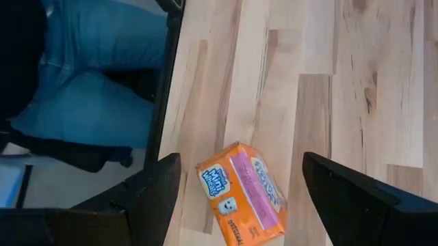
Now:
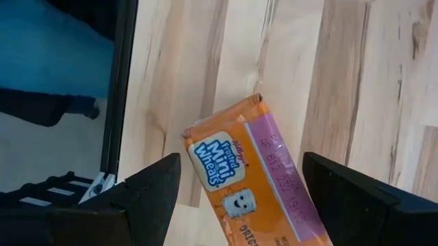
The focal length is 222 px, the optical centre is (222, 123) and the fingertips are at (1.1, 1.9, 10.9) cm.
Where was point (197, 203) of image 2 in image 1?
[210, 229]
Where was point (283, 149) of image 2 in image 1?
[252, 172]
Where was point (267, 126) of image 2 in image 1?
[241, 159]
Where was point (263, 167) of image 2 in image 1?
[240, 183]
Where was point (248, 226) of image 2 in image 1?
[233, 220]
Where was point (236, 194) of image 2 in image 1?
[225, 200]
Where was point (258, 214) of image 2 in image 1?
[238, 212]
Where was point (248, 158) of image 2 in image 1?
[231, 178]
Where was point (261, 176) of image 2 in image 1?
[239, 188]
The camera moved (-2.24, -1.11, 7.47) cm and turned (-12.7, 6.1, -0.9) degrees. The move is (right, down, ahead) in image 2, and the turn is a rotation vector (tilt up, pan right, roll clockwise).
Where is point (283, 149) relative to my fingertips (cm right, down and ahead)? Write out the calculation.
In image 1: (252, 172)
Lens distortion: small
With the camera's turn undone = (252, 172) rotated by (12.7, -6.1, 0.9) degrees = (227, 122)
Parallax in x = 227 − 283 = -56 px
Pixels from centre = 227 − 222 = 5 px
Depth = (focal length × move right − pixels from centre × move ahead) / parallax = (222 × (-2.24) − 5 × 7.47) / (-56) = (-497.28 − 37.35) / (-56) = -534.63 / (-56) = 9.5 cm
Right of the camera = (x − centre x) × depth / focal length = (283 − 222) × 9.5 / 222 = 2.6 cm
Down from the camera = (y − centre y) × depth / focal length = (149 − 123) × 9.5 / 222 = 1.1 cm
From the fingertips = (right, down, depth) − fingertips = (2.6, 1.1, 9.5) − (1.1, 1.9, 10.9) = (1.5, -0.8, -1.4) cm
Is that point where the fingertips would close? maybe
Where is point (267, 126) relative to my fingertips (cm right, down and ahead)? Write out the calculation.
In image 1: (241, 159)
Lens distortion: small
With the camera's turn undone = (241, 159) rotated by (12.7, -6.1, 0.9) degrees = (217, 109)
Parallax in x = 217 − 267 = -50 px
Pixels from centre = 217 − 222 = -5 px
Depth = (focal length × move right − pixels from centre × move ahead) / parallax = (222 × (-2.24) − (-5) × 7.47) / (-50) = (-497.28 − (-37.35)) / (-50) = -459.93 / (-50) = 9.2 cm
Right of the camera = (x − centre x) × depth / focal length = (267 − 222) × 9.2 / 222 = 1.9 cm
Down from the camera = (y − centre y) × depth / focal length = (126 − 123) × 9.2 / 222 = 0.1 cm
From the fingertips = (right, down, depth) − fingertips = (1.9, 0.1, 9.2) − (1.1, 1.9, 10.9) = (0.8, -1.8, -1.7) cm
Is that point where the fingertips would close? no
